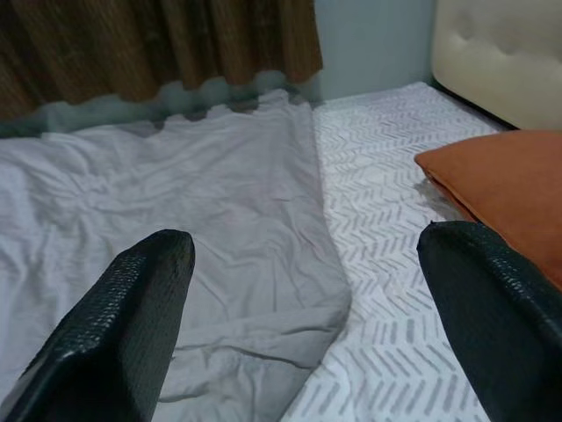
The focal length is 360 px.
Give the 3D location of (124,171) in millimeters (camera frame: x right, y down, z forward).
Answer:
(-357, -87, 797)

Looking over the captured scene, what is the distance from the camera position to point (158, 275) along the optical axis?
75 millimetres

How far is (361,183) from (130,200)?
451mm

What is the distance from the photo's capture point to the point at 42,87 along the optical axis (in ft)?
3.106

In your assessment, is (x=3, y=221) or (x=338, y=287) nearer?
(x=338, y=287)

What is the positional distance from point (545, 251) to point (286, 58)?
2.306 ft

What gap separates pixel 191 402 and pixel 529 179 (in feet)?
1.551

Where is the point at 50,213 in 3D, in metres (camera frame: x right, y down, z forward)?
(-0.459, 0.005, 0.696)

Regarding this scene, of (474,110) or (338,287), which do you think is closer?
(338,287)

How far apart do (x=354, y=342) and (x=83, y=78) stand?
937 millimetres

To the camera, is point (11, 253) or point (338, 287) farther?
point (11, 253)

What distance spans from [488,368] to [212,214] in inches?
22.73

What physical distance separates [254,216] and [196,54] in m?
0.503

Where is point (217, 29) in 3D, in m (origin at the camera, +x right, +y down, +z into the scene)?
(-0.155, -0.423, 0.829)

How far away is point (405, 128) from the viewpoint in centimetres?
82.5

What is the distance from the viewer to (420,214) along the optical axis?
581mm

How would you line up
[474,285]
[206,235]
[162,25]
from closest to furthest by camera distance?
[474,285], [206,235], [162,25]

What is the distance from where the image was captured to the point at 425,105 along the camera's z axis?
0.911m

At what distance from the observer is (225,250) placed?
21.38 inches

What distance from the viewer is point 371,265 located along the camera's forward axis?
50.6cm

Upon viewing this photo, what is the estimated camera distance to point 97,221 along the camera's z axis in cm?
65.4

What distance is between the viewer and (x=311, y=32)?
857mm

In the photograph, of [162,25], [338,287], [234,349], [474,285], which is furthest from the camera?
[162,25]
